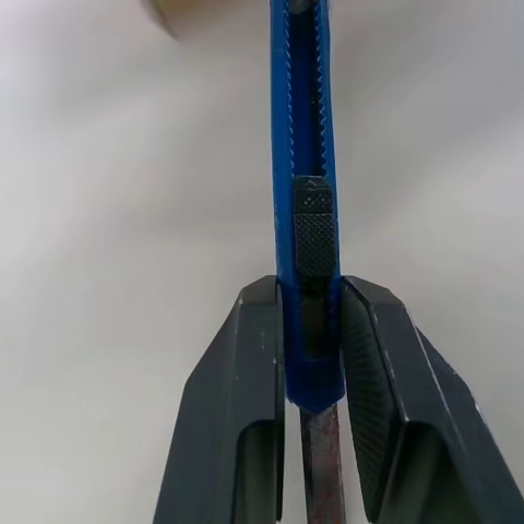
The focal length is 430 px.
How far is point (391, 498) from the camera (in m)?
0.065
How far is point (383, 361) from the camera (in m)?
0.065
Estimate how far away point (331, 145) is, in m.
0.096
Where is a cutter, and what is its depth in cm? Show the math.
Position in the image: (302, 130)
Edge pixels: (274, 207), (336, 204)
Size in pixels = √((336 - 274)² + (207 - 204)²) = 62 px
True size ≈ 1.4 cm
Depth = focal length × true size / size in pixels = 430 × 1.4 / 62 = 9.7 cm
